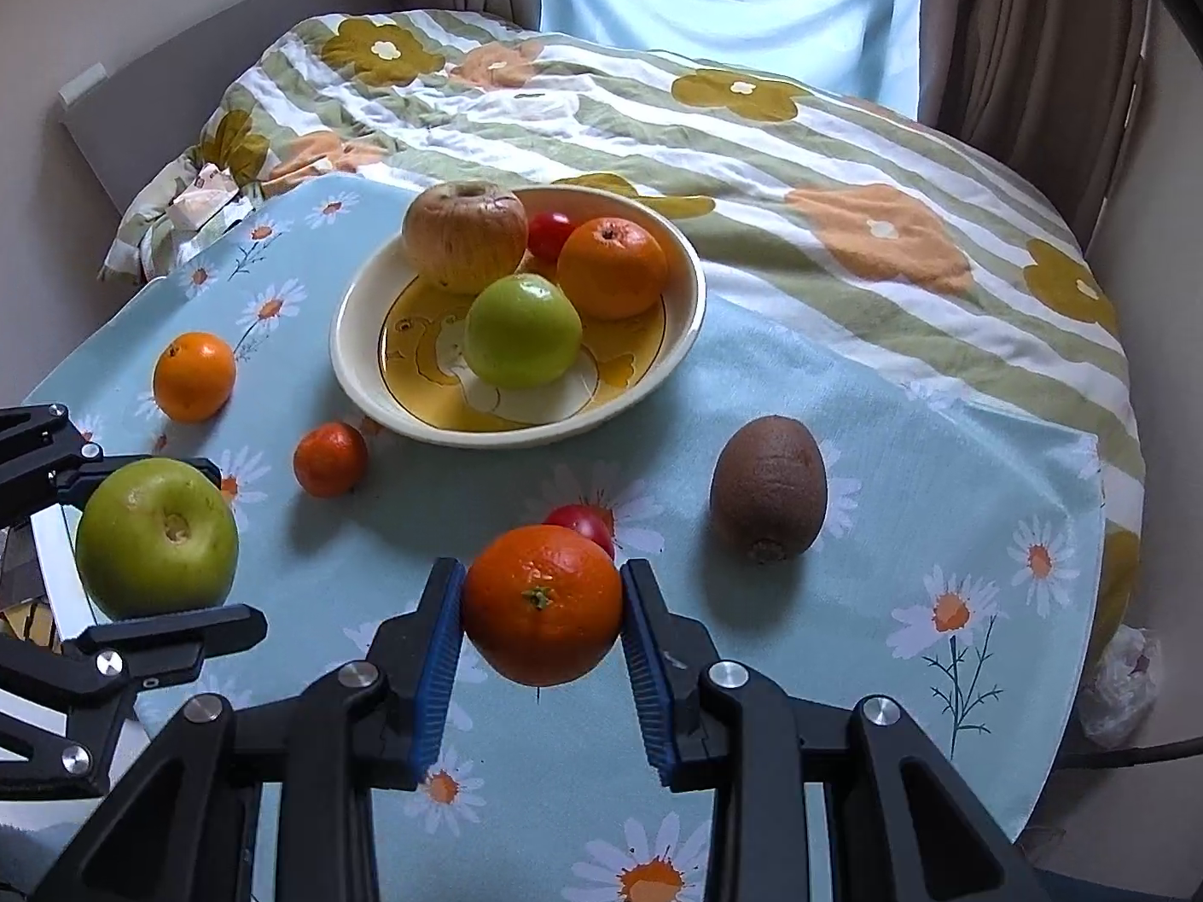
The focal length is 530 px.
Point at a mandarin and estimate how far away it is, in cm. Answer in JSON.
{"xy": [543, 590], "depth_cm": 10.2}
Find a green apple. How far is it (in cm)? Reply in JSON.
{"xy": [159, 532], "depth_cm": 10.9}
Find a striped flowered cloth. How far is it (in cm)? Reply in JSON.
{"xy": [836, 217], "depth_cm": 58.0}
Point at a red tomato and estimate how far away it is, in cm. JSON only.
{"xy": [547, 229], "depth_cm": 29.5}
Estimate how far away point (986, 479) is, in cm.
20.0
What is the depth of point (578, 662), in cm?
10.1
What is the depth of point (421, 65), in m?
1.025
